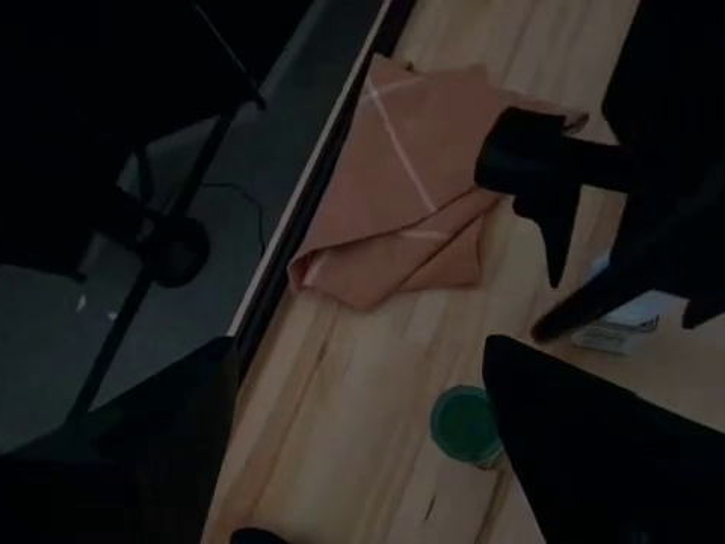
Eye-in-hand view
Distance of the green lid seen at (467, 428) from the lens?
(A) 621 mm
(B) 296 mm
B
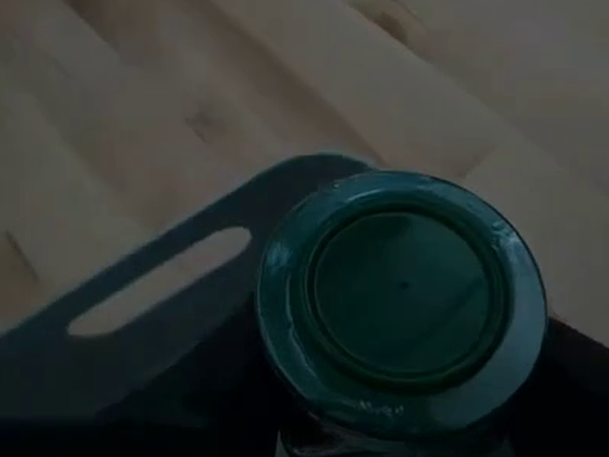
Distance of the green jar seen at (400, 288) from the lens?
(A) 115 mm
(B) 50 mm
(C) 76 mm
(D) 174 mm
C
